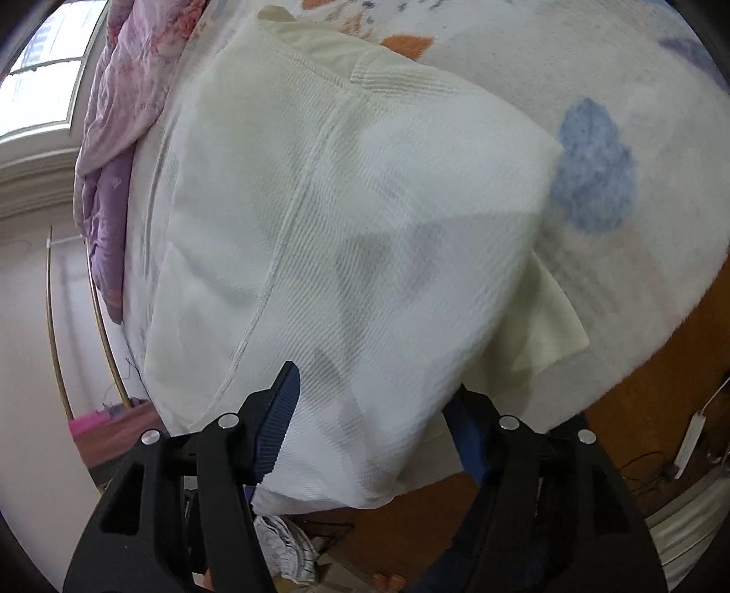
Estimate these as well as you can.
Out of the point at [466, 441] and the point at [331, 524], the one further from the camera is the point at [331, 524].
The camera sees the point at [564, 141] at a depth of 11.8 cm.
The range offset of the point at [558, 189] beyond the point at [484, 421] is 5.2 cm.
